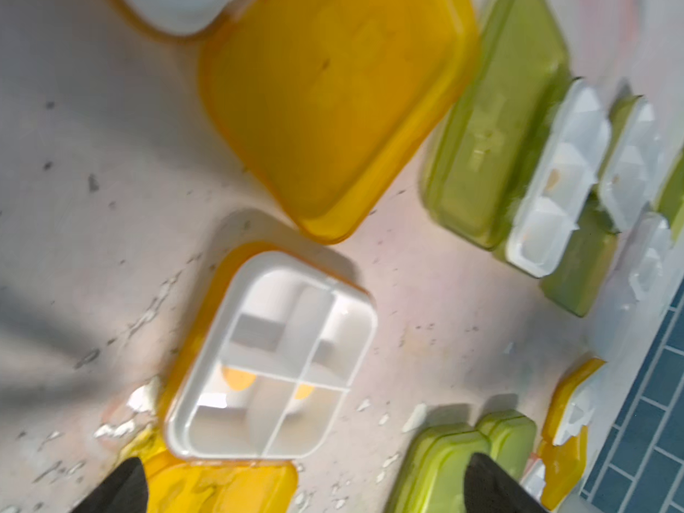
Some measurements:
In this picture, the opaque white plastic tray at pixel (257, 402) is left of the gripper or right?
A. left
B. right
A

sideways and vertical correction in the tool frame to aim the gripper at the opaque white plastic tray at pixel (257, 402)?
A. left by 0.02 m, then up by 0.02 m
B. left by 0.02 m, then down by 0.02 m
B

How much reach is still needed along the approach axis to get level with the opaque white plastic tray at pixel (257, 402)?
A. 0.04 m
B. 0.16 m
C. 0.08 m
A

